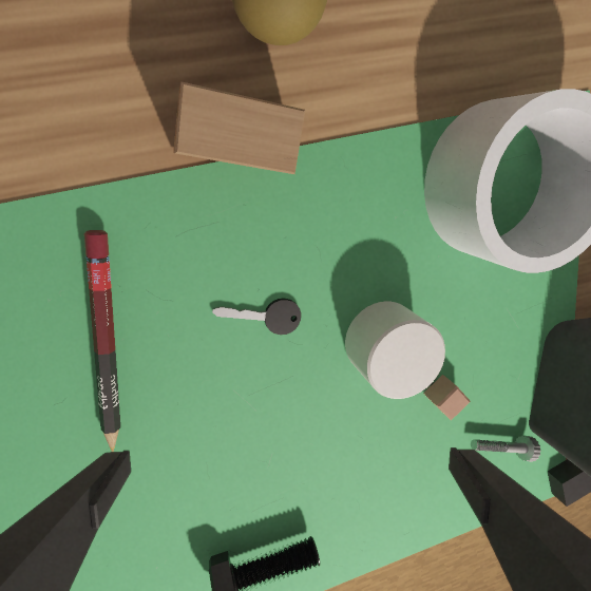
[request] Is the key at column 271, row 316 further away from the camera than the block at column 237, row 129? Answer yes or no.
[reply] Yes
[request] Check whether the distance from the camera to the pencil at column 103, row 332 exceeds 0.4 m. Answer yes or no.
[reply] No
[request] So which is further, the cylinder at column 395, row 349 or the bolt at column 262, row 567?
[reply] bolt
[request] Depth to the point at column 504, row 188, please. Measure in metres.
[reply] 0.277
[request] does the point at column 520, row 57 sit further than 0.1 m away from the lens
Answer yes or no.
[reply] Yes
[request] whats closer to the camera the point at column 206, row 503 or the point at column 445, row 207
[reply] point at column 445, row 207
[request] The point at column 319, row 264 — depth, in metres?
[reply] 0.258
